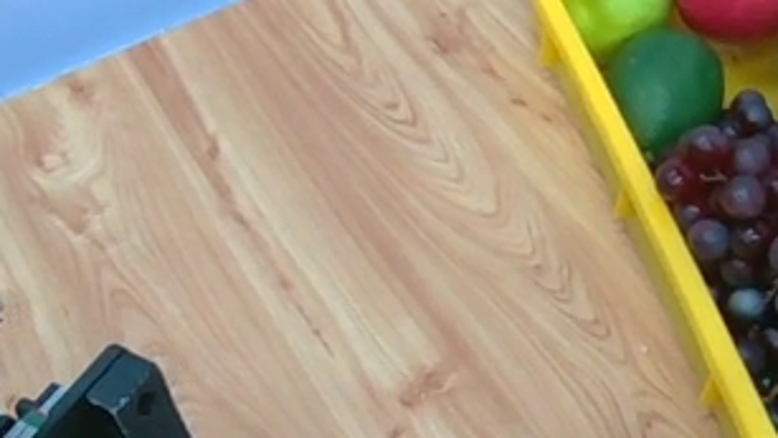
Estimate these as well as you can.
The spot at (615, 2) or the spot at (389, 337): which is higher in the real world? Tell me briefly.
The spot at (615, 2) is higher.

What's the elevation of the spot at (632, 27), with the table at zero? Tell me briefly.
Its height is 2.0 in.

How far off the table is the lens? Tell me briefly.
It's 19.7 in up.

